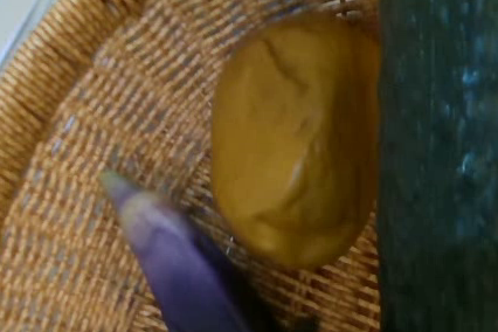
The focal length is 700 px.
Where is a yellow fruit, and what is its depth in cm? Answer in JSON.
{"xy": [297, 103], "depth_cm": 22.3}
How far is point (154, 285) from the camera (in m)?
0.250
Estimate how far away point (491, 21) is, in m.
0.164
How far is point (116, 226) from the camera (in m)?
0.280
